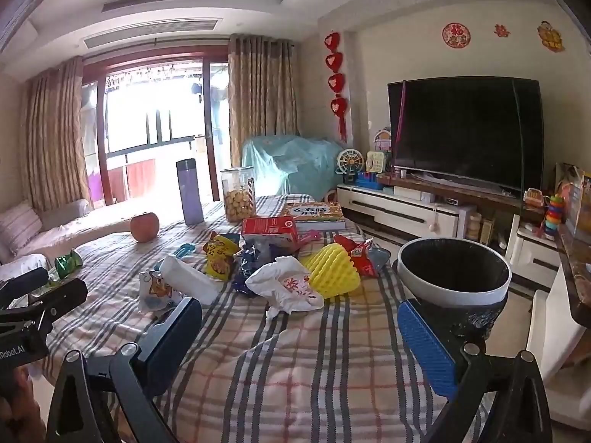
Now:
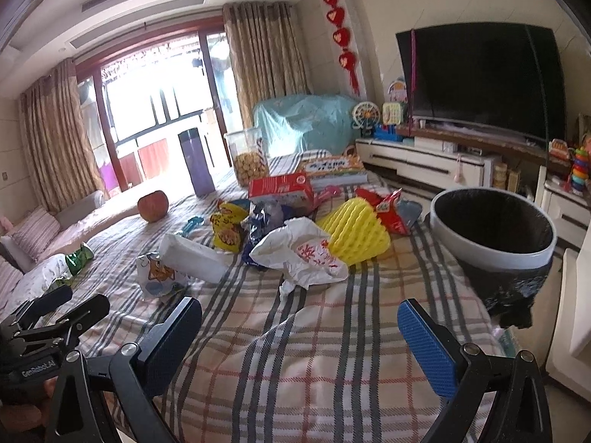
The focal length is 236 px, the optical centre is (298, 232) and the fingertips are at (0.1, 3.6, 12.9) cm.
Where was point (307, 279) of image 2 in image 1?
[290, 306]
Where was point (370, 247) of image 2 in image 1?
[343, 285]
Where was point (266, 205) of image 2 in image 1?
[256, 242]
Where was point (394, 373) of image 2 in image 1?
[360, 382]
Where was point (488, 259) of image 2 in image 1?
[444, 297]
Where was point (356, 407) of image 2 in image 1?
[330, 407]
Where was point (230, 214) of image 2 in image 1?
[223, 247]
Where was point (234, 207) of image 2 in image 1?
[226, 240]
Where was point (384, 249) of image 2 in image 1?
[354, 287]
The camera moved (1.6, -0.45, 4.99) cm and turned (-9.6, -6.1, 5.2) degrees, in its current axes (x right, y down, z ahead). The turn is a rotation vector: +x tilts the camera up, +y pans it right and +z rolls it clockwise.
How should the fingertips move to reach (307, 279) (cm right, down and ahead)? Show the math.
In image 1: (290, 306)
Lens distortion: too large to triangulate
Estimated depth ≈ 20.4 cm
Right of the camera = (x - centre x) × depth / focal length = (307 - 298) × 20.4 / 236 = 0.8 cm
Down from the camera = (y - centre y) × depth / focal length = (279 - 232) × 20.4 / 236 = 4.1 cm
From the fingertips = (right, down, depth) - fingertips = (0.8, 4.1, 20.4) - (0.1, 3.6, 12.9) = (0.7, 0.5, 7.5) cm
Would the fingertips close on that exact spot? no
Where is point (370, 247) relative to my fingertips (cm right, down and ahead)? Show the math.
In image 1: (343, 285)
Lens distortion: small
Without the rotation = (343, 285) rotated by (9.6, 6.1, -5.2) degrees = (371, 240)
Parallax in y = 240 - 247 = -7 px, too small to triangulate
Estimated depth ≈ 22.5 cm
Right of the camera ≈ 7.1 cm
Down from the camera ≈ 1.5 cm
From the fingertips = (right, down, depth) - fingertips = (7.1, 1.5, 22.5) - (0.1, 3.6, 12.9) = (7.0, -2.1, 9.6) cm
Would the fingertips close on that exact spot? no
